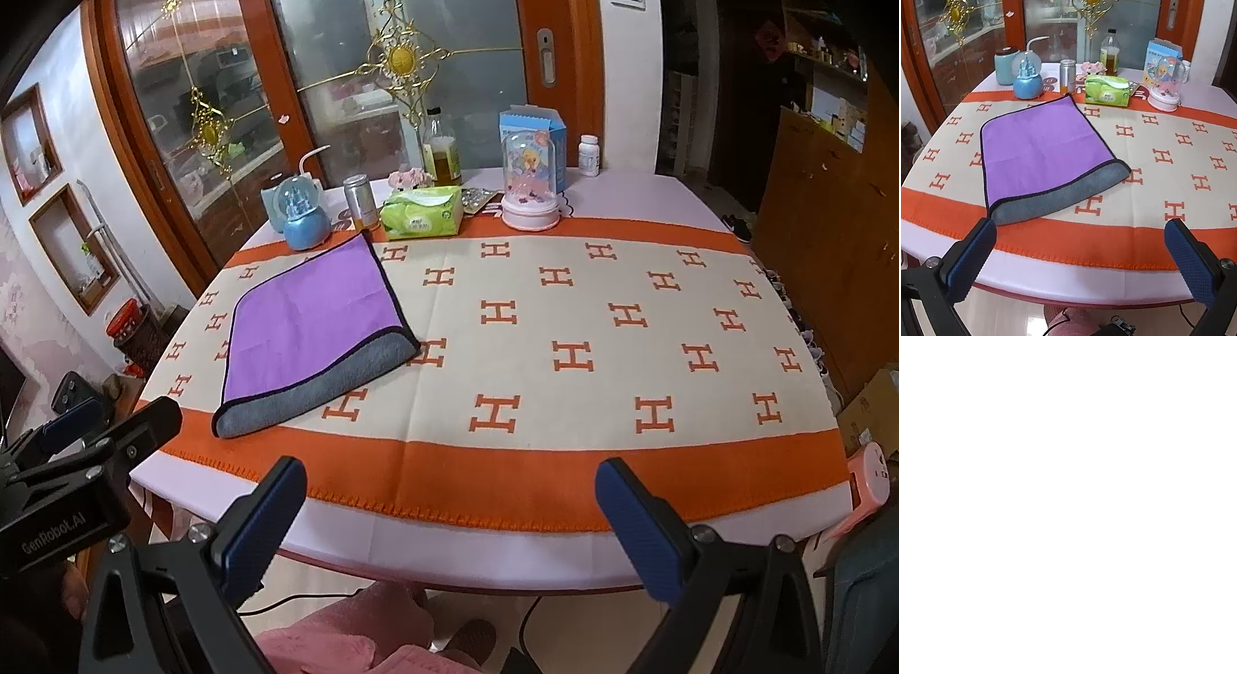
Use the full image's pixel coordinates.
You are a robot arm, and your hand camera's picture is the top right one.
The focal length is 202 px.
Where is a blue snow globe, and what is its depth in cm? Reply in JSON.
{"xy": [1028, 81], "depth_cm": 57.8}
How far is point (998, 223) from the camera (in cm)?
32.9
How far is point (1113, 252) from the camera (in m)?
0.31
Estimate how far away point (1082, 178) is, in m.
0.40
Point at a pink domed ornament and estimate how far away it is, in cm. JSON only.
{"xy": [1166, 85], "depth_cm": 55.9}
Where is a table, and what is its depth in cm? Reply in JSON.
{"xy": [1066, 281], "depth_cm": 27.9}
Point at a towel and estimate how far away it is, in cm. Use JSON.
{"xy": [1044, 154], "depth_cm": 45.6}
